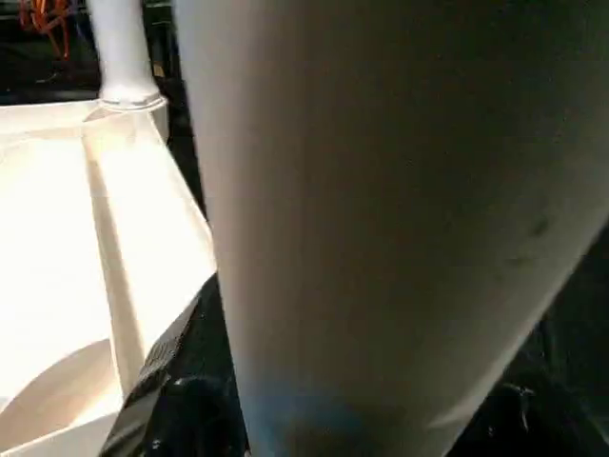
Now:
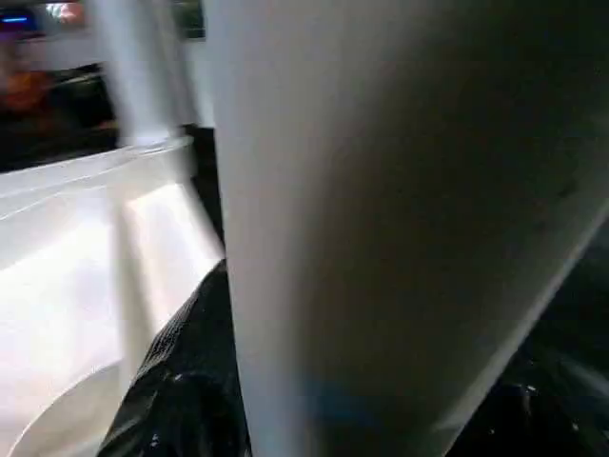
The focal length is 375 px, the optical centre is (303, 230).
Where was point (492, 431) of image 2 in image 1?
on the gripper
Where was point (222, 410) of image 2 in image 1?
on the gripper
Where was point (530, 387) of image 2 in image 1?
on the gripper
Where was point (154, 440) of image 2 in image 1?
on the gripper
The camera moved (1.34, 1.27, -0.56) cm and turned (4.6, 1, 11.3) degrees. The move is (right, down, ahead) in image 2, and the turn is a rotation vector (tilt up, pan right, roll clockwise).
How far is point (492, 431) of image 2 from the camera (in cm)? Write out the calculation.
Same point in image 1: it moves with the camera, so can't triangulate
Depth by eye: about 6.4 cm
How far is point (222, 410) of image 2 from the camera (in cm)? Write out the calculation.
Same point in image 1: it moves with the camera, so can't triangulate
Depth by eye: about 6.3 cm
